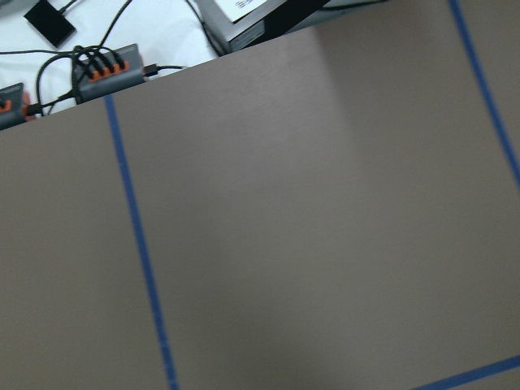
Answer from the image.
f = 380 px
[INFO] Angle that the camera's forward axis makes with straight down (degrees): 9
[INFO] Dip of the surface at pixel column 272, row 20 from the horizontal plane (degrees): 72
